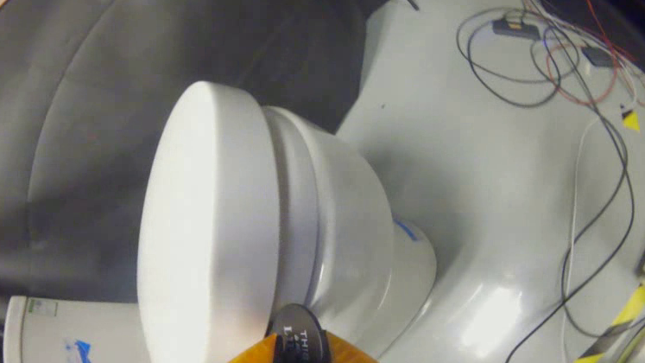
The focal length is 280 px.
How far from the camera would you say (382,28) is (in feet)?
2.659

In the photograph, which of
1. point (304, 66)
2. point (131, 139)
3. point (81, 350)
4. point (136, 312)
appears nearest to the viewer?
point (81, 350)

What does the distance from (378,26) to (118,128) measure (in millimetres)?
858

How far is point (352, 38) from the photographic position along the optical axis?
731mm

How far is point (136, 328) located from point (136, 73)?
58.9 cm

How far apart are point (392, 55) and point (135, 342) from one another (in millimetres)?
999

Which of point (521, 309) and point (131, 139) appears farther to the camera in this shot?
point (131, 139)

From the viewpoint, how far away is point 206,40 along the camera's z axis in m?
0.513

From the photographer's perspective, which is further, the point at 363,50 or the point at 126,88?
the point at 363,50

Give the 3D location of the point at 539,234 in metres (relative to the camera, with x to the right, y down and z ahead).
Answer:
(0.349, 0.075, 0.349)

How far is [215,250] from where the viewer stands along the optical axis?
0.110m

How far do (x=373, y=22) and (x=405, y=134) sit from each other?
57.3 cm

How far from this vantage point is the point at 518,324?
313 millimetres

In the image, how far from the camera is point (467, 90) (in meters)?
0.535

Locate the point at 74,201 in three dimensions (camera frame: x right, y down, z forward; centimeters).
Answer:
(-59.4, 2.0, 49.2)

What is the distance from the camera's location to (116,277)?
25.12 inches

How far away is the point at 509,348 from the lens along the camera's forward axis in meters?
0.301
